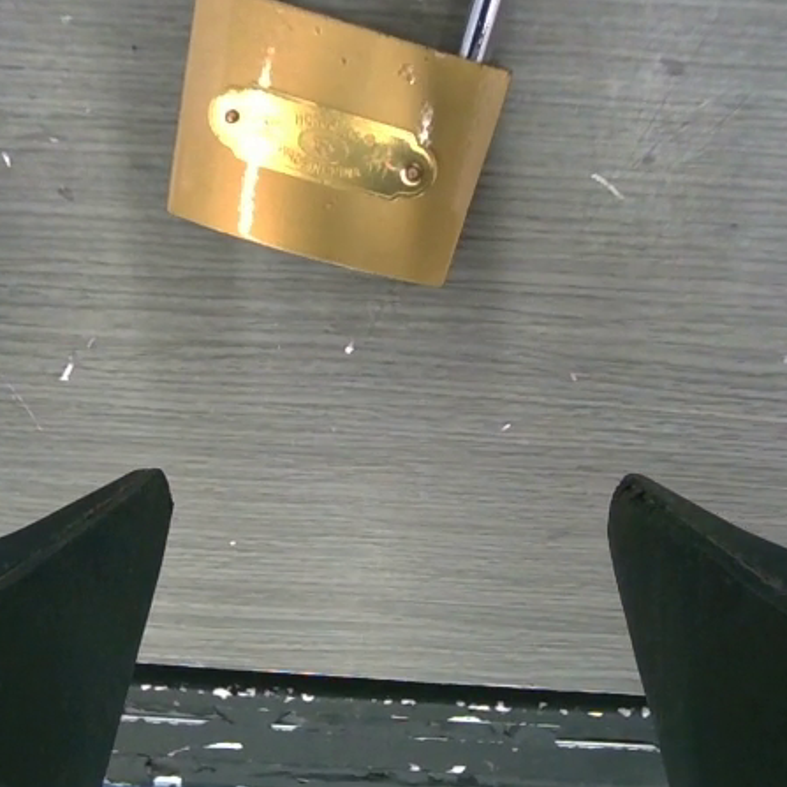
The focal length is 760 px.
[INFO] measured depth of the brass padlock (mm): 159
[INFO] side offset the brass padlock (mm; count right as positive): -9
